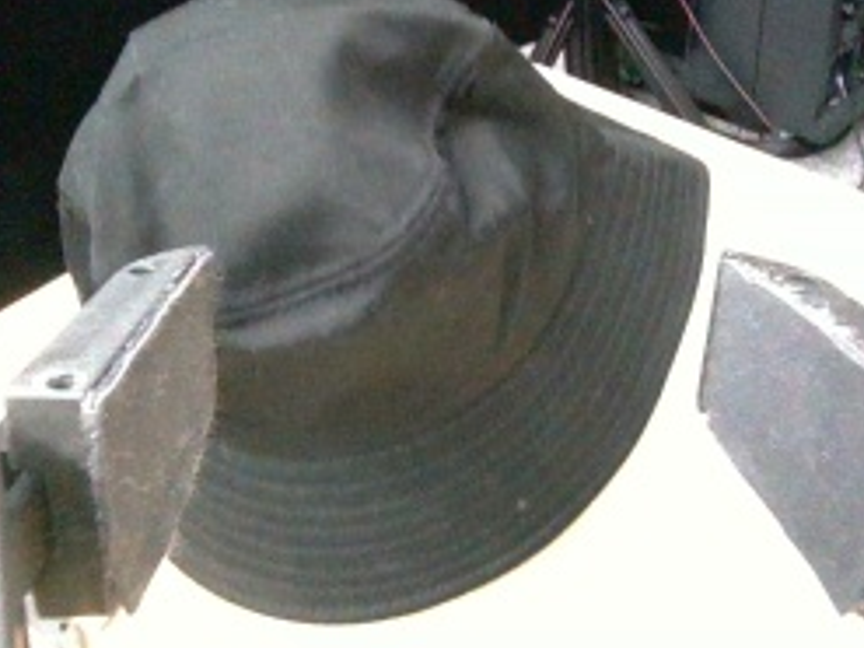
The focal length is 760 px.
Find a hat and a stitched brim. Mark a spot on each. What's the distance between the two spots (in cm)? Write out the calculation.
Hat: pixel (452, 229), depth ~ 22.1 cm
Stitched brim: pixel (344, 541), depth ~ 28.1 cm
Difference across the image ~ 12.0 cm
Depth difference = 28.1 - 22.1 = 6.0 cm
Total distance = sqrt(difference across the image**2 + depth difference**2) = sqrt(12.0**2 + 6.0**2) = 13.4 cm
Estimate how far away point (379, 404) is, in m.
0.251
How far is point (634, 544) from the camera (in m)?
0.333
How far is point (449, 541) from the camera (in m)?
0.281
